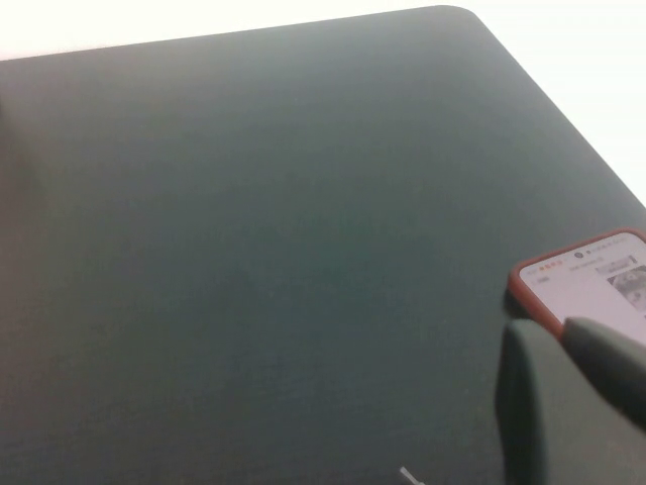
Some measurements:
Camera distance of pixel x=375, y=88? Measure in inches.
roughly 20.4 inches
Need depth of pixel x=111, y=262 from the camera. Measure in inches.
roughly 14.4 inches
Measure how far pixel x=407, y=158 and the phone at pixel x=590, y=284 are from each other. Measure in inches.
roughly 6.3 inches
